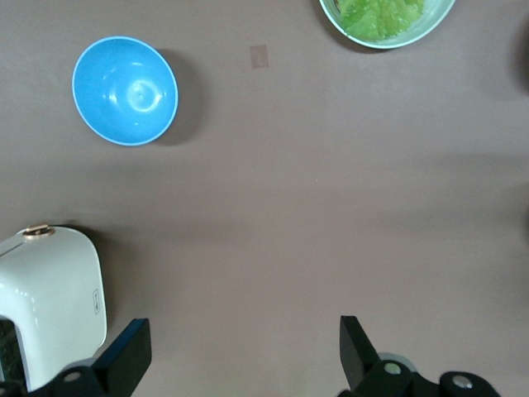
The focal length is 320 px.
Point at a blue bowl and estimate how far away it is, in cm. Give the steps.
Location: (124, 83)
Opposite edges: (80, 113), (170, 68)
Size in pixels = √((170 - 80)² + (113 - 68)²) = 101 px
Real size ≈ 13.3 cm
Depth = focal length · real size / size in pixels = 320 · 13.3 / 101 = 42.1 cm
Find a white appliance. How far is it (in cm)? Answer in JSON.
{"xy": [52, 297], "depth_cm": 41.2}
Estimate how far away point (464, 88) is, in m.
0.47
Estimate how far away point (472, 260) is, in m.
0.55
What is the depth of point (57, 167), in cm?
49.0
